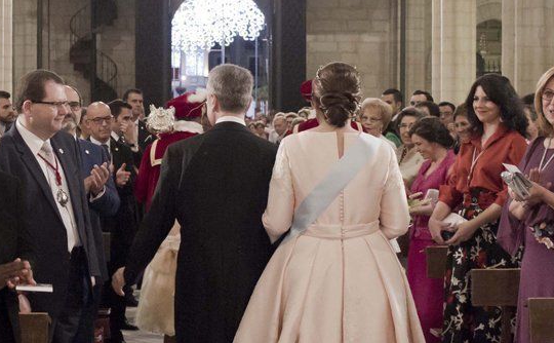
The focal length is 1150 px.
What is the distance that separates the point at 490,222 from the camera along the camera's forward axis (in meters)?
5.97

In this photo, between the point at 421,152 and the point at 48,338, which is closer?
the point at 48,338

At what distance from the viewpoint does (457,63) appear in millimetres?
17988

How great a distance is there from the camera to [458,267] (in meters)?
6.14

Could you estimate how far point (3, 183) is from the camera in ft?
13.8

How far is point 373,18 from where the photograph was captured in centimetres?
2576

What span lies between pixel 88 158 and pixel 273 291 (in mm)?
2741

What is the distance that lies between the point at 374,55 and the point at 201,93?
1978 cm

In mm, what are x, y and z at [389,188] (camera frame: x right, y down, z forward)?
(448, 67, 4597)

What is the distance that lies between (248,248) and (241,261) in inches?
2.4

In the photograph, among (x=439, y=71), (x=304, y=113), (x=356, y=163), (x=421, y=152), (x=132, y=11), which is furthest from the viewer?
(x=132, y=11)

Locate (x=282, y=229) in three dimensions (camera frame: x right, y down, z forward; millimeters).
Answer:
(22, 227, 4511)

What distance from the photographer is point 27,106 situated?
5097mm

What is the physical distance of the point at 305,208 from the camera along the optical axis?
4.50 metres

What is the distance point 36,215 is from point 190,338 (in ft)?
3.05

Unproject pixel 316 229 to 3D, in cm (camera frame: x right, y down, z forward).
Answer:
(15, 23, 449)

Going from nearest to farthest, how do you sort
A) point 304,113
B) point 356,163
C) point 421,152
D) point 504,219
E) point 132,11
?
point 356,163 < point 504,219 < point 421,152 < point 304,113 < point 132,11

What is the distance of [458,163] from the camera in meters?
6.25

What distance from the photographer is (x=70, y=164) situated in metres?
5.39

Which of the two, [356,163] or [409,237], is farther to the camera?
[409,237]

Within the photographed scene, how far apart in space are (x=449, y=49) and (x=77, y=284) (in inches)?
529

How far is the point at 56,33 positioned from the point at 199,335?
840 inches

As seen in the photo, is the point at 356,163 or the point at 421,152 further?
the point at 421,152
